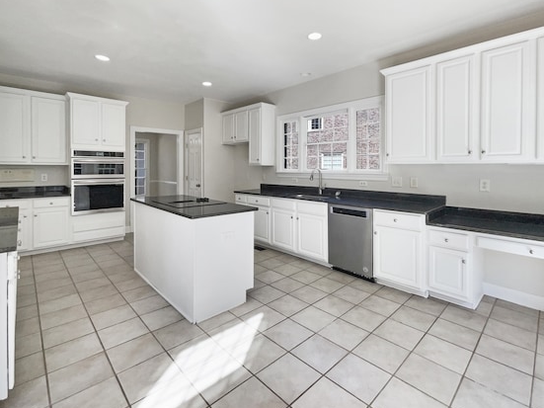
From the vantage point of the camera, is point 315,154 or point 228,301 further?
point 315,154

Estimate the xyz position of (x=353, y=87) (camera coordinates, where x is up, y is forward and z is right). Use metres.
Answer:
(1.52, 3.76, 1.08)

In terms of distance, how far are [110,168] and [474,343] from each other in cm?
510

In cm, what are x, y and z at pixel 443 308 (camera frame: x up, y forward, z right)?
(-94, 253, 154)

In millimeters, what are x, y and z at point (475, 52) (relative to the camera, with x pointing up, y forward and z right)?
(1317, 2473, 1778)

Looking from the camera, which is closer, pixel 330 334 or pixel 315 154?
pixel 330 334

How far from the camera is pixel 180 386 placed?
167 cm

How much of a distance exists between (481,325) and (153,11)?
3.76m

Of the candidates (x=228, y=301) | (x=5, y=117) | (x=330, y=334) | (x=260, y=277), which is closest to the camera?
(x=330, y=334)

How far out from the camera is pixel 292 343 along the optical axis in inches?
81.3

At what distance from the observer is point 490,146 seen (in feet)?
7.98

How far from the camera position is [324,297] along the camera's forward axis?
2802mm

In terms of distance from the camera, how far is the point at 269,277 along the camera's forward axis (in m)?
3.36

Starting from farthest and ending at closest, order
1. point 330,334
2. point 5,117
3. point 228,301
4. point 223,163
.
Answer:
point 223,163
point 5,117
point 228,301
point 330,334

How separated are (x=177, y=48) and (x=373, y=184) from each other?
279 cm

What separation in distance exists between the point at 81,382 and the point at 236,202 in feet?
11.3

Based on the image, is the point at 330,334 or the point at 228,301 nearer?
the point at 330,334

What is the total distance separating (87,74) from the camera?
423 cm

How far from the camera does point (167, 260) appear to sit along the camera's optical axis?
271 cm

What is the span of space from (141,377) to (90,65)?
386cm

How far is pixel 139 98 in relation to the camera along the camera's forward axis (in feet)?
18.0

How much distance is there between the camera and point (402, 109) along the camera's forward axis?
2.98 metres

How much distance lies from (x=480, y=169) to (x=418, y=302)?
4.66 feet
